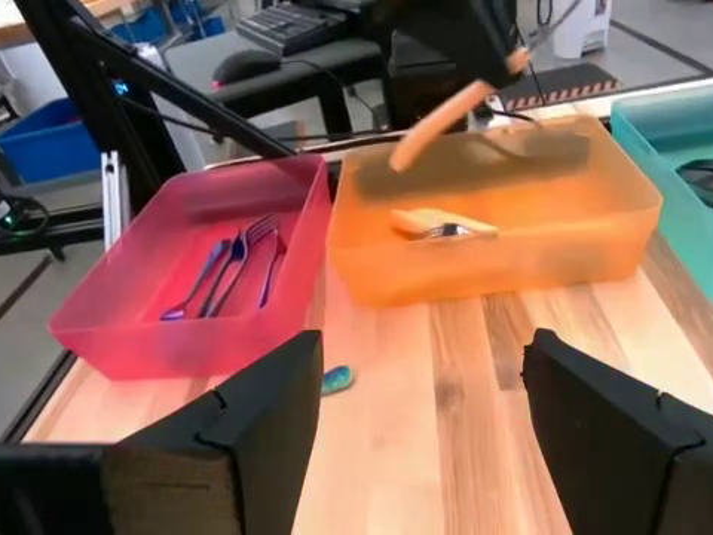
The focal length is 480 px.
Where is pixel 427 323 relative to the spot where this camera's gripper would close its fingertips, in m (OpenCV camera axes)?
(0.041, 0.025, 0.275)

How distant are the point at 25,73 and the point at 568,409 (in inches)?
162.08

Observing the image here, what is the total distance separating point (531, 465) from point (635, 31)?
4.195 meters

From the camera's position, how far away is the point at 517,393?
1.028 ft

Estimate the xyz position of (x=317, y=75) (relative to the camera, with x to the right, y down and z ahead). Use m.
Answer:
(-0.068, -0.336, 0.845)

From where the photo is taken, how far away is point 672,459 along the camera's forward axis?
2.23 inches

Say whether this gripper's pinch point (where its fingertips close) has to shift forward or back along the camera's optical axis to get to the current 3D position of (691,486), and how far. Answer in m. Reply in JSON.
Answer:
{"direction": "back", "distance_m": 0.055}

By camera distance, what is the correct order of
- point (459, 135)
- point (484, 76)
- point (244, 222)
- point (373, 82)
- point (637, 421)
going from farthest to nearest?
1. point (373, 82)
2. point (244, 222)
3. point (459, 135)
4. point (484, 76)
5. point (637, 421)

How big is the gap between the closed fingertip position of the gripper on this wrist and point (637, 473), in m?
0.051

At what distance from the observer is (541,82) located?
307.8 centimetres

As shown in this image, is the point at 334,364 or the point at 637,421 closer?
the point at 637,421

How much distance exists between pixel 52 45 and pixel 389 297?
41.0cm

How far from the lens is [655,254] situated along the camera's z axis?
386 mm

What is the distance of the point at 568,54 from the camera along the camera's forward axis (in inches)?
130.93

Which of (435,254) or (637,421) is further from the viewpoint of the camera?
(435,254)

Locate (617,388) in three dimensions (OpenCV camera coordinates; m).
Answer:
(0.041, 0.019, 0.073)

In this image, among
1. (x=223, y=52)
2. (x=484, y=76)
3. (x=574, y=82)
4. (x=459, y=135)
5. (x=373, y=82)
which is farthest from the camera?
(x=574, y=82)

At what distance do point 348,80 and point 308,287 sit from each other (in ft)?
1.840

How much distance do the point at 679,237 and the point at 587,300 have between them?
0.093 m

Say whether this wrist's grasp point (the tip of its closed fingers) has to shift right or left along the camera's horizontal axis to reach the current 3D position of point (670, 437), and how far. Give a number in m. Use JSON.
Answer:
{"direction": "right", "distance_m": 0.024}

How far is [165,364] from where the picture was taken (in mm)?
384

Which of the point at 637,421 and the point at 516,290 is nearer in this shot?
the point at 637,421

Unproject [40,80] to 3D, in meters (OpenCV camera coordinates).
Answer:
(-2.099, -1.241, 3.280)

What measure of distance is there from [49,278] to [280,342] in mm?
2340

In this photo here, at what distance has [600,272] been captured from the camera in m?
0.370

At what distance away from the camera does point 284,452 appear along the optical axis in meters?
0.078

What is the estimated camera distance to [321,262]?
479 millimetres
